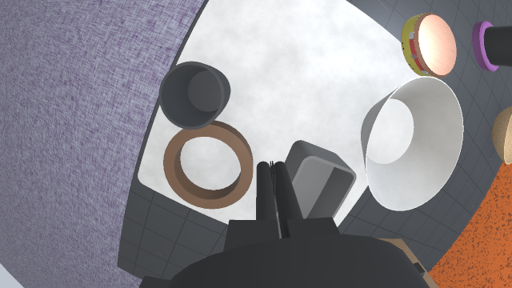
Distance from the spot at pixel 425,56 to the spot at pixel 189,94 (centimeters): 27.9 centimeters
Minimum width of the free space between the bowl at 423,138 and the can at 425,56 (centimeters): 2.9 centimeters
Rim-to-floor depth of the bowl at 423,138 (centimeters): 6.9 centimeters
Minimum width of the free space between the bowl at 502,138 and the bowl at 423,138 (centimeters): 20.1 centimeters
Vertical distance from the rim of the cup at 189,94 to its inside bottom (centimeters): 6.9 centimeters
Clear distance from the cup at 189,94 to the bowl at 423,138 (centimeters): 12.8 centimeters
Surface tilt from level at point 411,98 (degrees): 66 deg
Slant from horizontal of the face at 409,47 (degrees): 90 deg
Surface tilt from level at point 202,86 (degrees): 0 deg
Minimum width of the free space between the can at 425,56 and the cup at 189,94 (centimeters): 21.7 centimeters
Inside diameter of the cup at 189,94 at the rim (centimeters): 5.0 centimeters
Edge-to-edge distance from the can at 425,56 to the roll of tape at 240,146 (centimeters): 22.7 centimeters
